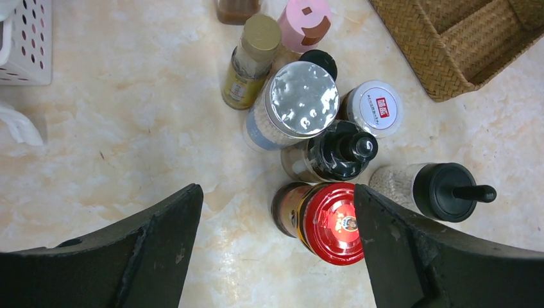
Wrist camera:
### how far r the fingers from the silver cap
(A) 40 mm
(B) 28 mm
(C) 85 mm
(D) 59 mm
C

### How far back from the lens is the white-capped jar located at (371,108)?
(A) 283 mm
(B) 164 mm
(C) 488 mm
A

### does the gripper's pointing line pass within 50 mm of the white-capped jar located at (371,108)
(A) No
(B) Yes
A

